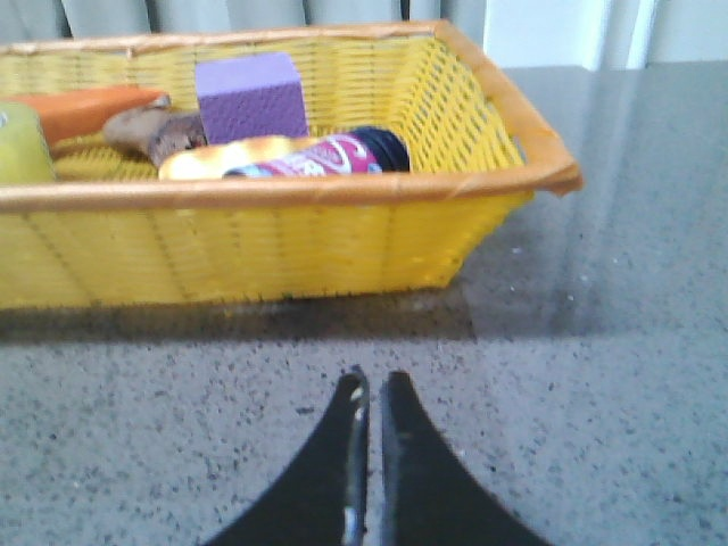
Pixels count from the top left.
From the camera's view, which side of the purple foam block at pixel [248, 96] should I push, right or left, to slide it toward the toy carrot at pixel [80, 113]? right
If a finger tracing straight across the picture must touch the toy carrot before the purple foam block at pixel [248, 96], does it start from the left or right? left
